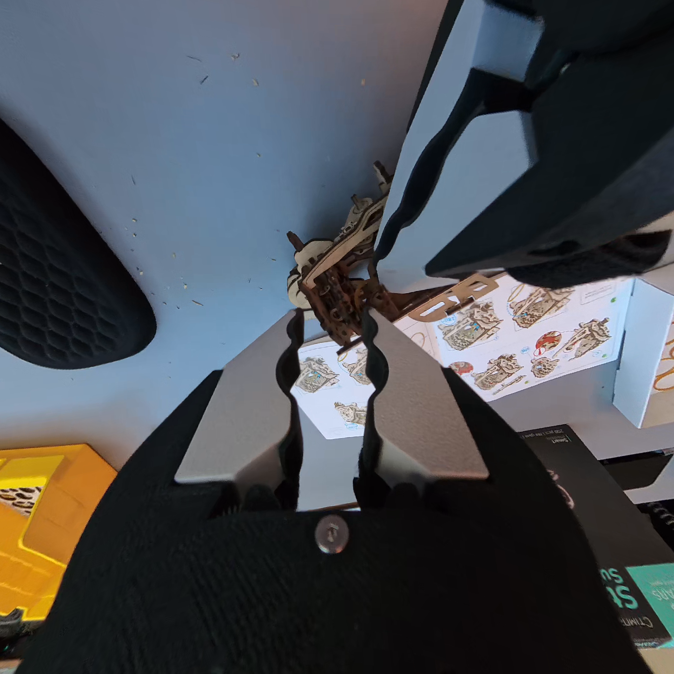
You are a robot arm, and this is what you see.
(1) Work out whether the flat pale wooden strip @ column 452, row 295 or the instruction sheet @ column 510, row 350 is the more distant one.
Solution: The instruction sheet.
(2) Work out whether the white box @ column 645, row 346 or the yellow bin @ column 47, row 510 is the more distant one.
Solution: The yellow bin.
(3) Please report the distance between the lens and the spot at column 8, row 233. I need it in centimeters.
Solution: 17.0 cm.
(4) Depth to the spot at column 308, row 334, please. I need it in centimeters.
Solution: 24.4 cm.
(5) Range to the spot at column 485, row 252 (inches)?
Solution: 2.5 in.
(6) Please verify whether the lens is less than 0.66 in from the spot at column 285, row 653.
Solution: No.
